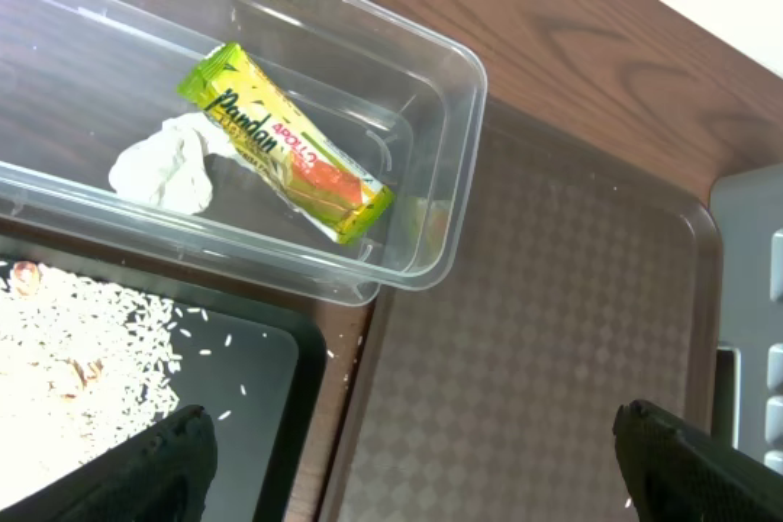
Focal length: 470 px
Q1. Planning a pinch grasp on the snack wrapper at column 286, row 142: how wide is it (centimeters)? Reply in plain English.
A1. The width of the snack wrapper at column 286, row 142 is 4.5 centimetres.

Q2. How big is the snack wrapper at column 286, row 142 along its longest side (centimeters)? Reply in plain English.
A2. The object referred to as the snack wrapper at column 286, row 142 is roughly 13.6 centimetres long.

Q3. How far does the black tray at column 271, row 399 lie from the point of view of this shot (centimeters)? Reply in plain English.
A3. The depth at the black tray at column 271, row 399 is 28.4 centimetres.

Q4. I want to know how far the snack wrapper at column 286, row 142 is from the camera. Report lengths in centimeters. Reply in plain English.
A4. Relative to the camera, the snack wrapper at column 286, row 142 sits at a depth of 29.1 centimetres.

